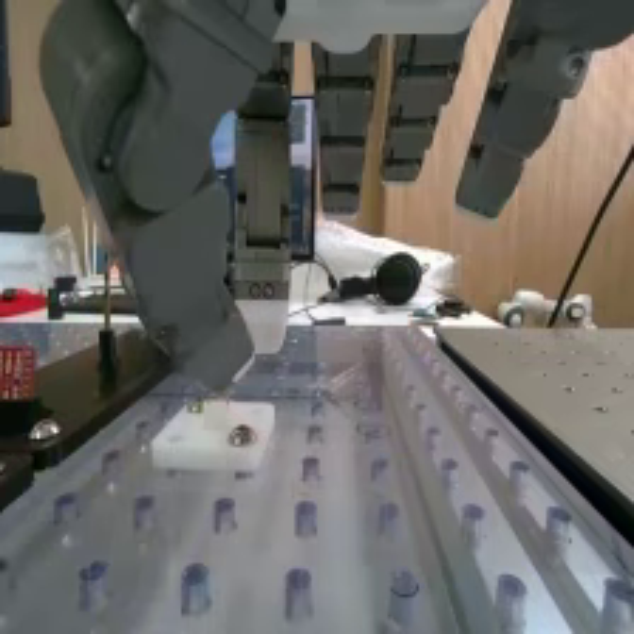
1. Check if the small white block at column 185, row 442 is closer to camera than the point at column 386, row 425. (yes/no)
yes
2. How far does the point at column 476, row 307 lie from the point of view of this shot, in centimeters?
250.2 centimeters
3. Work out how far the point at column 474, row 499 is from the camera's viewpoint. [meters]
0.120 meters
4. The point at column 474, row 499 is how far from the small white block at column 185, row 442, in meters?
0.098 meters
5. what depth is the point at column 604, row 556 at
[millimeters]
99 millimeters
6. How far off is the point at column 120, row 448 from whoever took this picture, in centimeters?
14.8 centimeters
